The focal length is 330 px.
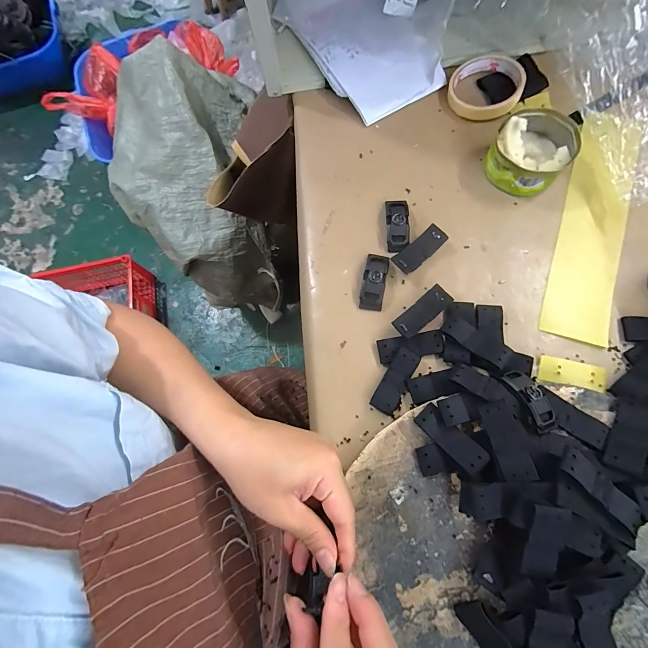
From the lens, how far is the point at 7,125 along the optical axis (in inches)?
61.74

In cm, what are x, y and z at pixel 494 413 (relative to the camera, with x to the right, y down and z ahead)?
(15.2, 8.0, 29.1)

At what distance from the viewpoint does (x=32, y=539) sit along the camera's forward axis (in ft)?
0.49

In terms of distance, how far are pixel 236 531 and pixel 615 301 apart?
1.420 feet

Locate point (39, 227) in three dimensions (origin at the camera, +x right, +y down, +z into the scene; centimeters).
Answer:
(-116.5, -39.4, 133.9)

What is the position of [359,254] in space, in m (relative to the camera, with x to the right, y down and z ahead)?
(0.041, -0.080, 0.378)

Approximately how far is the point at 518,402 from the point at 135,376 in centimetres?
33.6

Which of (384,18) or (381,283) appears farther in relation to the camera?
(384,18)

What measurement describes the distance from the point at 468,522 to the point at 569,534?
7.3cm

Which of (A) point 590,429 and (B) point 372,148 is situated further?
(B) point 372,148

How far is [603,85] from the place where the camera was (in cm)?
38.2

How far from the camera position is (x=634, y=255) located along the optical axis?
36.1 centimetres

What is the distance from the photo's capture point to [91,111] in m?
1.24

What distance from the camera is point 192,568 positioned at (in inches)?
7.83

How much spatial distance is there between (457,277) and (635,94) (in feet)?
1.00

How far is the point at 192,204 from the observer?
780mm

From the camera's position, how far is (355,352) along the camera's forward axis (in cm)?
34.8

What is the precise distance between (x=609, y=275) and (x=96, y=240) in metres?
1.56

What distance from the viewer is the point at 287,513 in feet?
0.71

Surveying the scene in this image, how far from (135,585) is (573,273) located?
0.46m

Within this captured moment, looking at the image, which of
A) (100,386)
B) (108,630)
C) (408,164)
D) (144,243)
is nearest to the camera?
(108,630)

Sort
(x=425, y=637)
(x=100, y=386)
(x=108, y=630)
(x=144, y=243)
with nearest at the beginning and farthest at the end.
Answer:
(x=108, y=630)
(x=100, y=386)
(x=425, y=637)
(x=144, y=243)

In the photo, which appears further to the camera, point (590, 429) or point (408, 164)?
point (408, 164)
